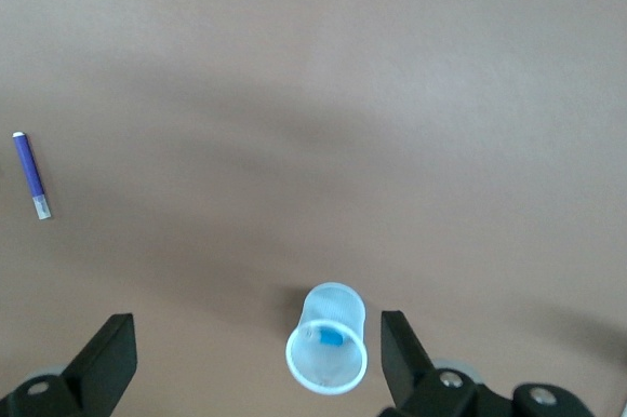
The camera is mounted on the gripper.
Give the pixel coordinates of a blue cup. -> (328, 353)
